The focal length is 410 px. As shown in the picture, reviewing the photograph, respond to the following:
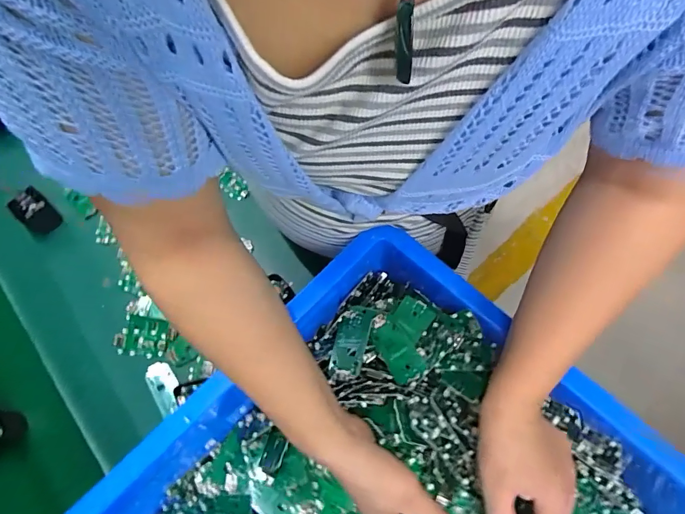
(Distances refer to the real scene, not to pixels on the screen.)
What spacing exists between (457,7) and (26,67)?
17.3 centimetres

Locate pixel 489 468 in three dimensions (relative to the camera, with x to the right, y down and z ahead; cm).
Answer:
(10.7, 15.4, 29.8)

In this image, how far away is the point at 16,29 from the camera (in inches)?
5.92

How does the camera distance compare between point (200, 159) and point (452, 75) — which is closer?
point (452, 75)

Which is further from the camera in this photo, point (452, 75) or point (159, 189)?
point (159, 189)

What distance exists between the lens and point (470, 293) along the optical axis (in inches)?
14.91

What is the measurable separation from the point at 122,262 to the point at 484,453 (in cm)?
49.6

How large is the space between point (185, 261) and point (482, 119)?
0.194 m

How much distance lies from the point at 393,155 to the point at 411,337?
0.191 meters

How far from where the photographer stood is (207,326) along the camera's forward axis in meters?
0.268

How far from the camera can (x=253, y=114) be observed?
188 mm

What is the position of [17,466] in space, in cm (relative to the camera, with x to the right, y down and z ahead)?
(-42.8, 27.6, 53.9)

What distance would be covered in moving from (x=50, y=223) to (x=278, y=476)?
1.567ft

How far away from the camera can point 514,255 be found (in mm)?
1411

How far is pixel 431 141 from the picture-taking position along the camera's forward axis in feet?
0.744

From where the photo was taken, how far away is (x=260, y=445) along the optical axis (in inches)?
16.49

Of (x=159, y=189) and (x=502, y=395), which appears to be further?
(x=502, y=395)

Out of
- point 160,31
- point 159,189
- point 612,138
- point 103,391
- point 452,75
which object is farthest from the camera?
point 103,391

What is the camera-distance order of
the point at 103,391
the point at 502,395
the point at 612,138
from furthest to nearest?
the point at 103,391 → the point at 502,395 → the point at 612,138

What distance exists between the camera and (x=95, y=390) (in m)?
0.480

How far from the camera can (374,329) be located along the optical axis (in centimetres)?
38.1

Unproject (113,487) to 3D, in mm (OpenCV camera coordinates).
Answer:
(-178, 179, 318)

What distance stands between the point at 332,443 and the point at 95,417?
1.057ft
